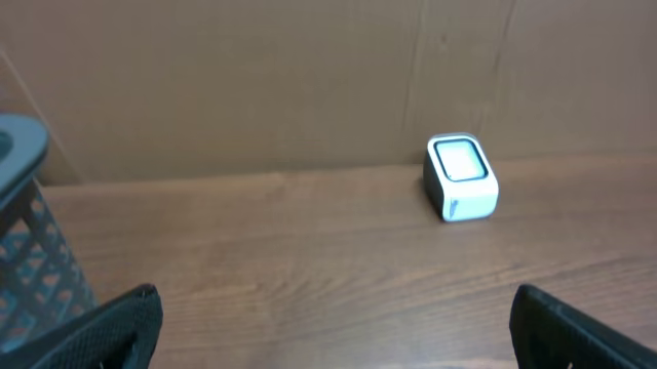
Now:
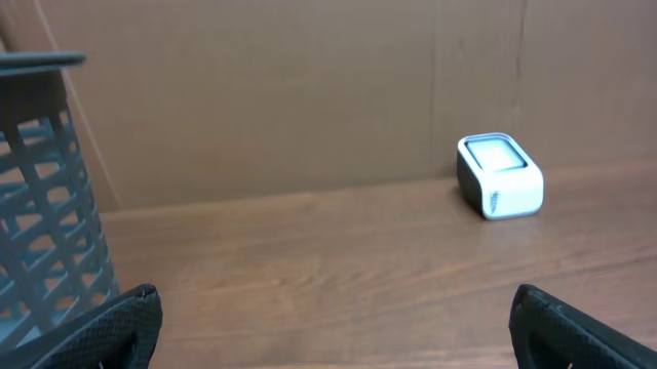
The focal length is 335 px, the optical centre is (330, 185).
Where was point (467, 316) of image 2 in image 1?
[419, 329]
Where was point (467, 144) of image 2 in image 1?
[436, 145]
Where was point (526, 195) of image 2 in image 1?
[481, 203]
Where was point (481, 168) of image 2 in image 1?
[446, 175]
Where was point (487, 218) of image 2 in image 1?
[445, 221]
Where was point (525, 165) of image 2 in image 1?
[485, 175]
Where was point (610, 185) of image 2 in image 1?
[554, 186]
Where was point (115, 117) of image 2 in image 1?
[60, 86]
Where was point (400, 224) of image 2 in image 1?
[367, 223]
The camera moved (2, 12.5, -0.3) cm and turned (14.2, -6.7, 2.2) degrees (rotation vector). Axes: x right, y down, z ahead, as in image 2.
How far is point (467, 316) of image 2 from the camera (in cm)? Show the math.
Same point in image 1: (419, 329)
Lens distortion: small
Corrected for the turn = (419, 329) rotated by (-14.2, 6.7, -2.2) degrees = (490, 446)
Parallax in y = 446 - 316 = 130 px
Pixels from centre = 446 - 185 = 261 px
Depth = (focal length · move down - pixels from centre · move ahead) / parallax = (335 · 12.5 - 261 · (-0.3)) / 130 = (4187.5 - (-78.3)) / 130 = 4265.8 / 130 = 32.8 cm
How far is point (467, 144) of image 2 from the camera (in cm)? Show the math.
Same point in image 1: (436, 145)
Lens distortion: small
Corrected for the turn = (436, 145) rotated by (-14.2, 6.7, -2.2) degrees = (481, 224)
Parallax in y = 224 - 144 = 80 px
Pixels from centre = 224 - 185 = 39 px
Depth = (focal length · move down - pixels from centre · move ahead) / parallax = (335 · 12.5 - 39 · (-0.3)) / 80 = (4187.5 - (-11.7)) / 80 = 4199.2 / 80 = 52.5 cm
